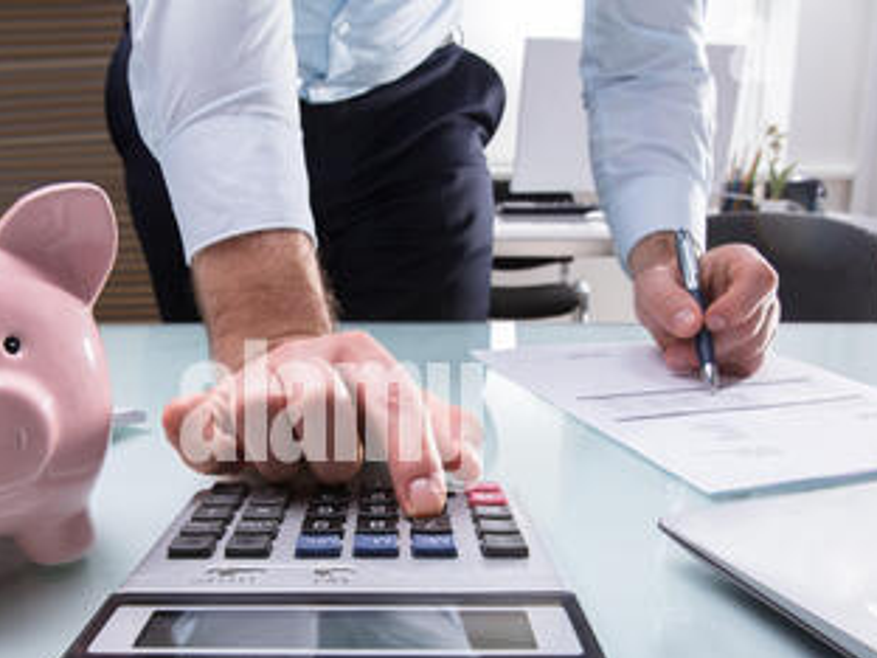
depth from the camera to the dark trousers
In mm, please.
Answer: approx. 1016 mm
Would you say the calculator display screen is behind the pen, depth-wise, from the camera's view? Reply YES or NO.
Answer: NO
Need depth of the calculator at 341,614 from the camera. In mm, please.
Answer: approx. 363 mm
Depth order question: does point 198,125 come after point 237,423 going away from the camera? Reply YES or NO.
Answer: YES
